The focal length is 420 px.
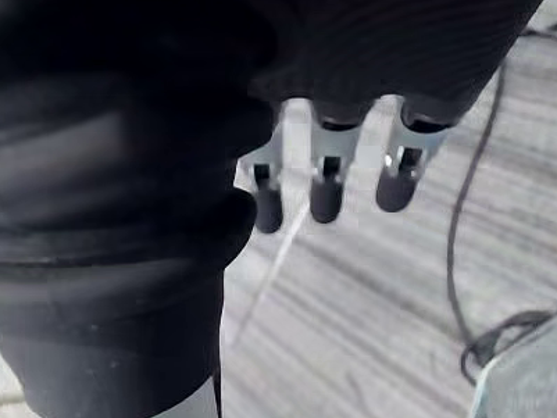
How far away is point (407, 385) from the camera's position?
1.552ft

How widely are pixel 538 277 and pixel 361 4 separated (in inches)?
17.71

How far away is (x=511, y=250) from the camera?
0.44 m

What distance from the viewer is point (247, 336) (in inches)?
24.57

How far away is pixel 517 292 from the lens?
43.0cm

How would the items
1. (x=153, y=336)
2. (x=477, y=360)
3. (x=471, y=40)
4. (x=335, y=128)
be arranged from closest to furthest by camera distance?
(x=153, y=336) → (x=471, y=40) → (x=335, y=128) → (x=477, y=360)

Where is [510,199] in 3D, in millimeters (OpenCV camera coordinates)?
(256, -11, 455)

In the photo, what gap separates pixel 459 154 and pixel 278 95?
1.521 feet

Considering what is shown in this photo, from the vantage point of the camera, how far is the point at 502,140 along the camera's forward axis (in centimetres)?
47.2

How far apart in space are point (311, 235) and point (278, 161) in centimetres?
42.9

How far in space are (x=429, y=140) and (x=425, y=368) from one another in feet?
1.30

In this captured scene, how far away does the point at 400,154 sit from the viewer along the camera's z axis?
0.16m

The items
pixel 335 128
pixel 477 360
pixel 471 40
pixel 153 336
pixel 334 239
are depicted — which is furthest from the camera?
pixel 334 239

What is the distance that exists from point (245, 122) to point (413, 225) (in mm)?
479

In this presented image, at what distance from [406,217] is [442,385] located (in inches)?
7.95

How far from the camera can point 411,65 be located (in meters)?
0.09

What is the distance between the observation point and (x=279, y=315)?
0.60 m

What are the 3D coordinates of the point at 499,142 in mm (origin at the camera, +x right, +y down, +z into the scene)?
(250, -75, 473)

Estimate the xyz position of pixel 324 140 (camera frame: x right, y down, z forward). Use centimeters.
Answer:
(1.7, -2.5, 16.1)

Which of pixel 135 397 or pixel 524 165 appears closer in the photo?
pixel 135 397

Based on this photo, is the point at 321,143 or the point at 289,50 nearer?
the point at 289,50

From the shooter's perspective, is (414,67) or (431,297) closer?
(414,67)

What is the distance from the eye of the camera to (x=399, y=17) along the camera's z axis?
2.88 inches
